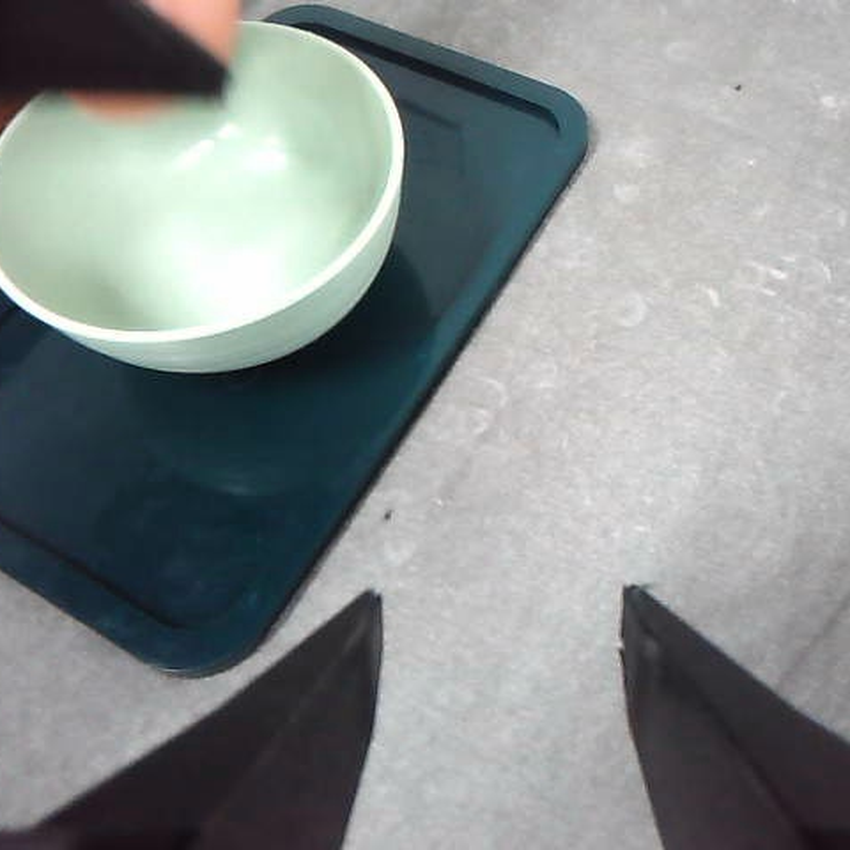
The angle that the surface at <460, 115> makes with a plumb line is 89 degrees.
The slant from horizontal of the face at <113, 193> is 59 degrees.
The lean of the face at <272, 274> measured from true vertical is 83 degrees.
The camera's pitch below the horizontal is 63 degrees.
